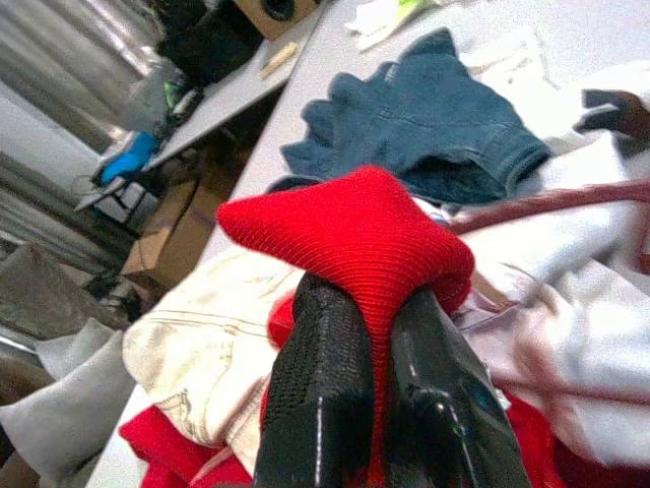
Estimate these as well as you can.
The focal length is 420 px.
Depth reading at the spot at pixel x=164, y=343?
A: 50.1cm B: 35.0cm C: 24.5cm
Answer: B
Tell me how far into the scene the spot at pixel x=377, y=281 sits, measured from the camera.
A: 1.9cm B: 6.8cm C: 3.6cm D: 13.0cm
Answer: B
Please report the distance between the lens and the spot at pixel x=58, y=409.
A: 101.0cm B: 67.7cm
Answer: A
